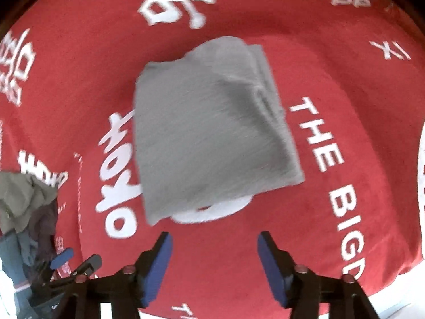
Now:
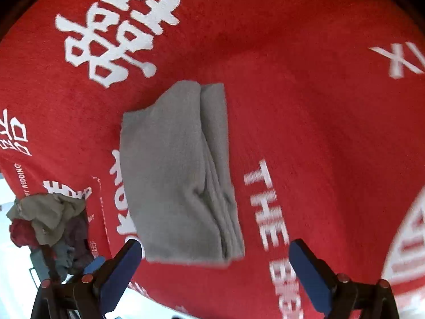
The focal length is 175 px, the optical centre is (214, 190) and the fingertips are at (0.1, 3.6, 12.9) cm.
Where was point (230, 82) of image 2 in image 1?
[267, 49]
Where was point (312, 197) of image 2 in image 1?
[351, 126]
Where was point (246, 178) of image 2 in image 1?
[293, 109]
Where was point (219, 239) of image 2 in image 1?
[288, 145]
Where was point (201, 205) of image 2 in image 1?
[264, 110]
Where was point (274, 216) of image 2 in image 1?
[326, 138]
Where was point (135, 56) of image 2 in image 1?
[193, 4]
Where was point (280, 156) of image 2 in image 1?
[318, 96]
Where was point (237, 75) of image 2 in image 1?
[273, 45]
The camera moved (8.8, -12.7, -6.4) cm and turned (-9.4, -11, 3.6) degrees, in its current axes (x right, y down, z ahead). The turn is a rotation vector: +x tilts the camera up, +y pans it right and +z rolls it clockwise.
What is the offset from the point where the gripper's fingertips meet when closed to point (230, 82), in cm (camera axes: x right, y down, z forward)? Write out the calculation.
In image 1: (267, 49)
Lens distortion: too large to triangulate
Estimated depth ≈ 22.0 cm
Right of the camera ≈ 2.3 cm
Down from the camera ≈ -15.8 cm
From the fingertips = (right, down, depth) - fingertips = (2.3, -15.8, 22.0) - (0.1, 3.6, 12.9) = (2.2, -19.4, 9.1) cm
Between the fingers? no
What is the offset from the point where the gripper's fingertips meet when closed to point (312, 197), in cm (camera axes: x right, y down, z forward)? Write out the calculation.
In image 1: (351, 126)
Lens distortion: too large to triangulate
Estimated depth ≈ 17.7 cm
Right of the camera ≈ 11.2 cm
Down from the camera ≈ 0.7 cm
From the fingertips = (right, down, depth) - fingertips = (11.2, 0.7, 17.7) - (0.1, 3.6, 12.9) = (11.1, -2.9, 4.8) cm
Between the fingers? no
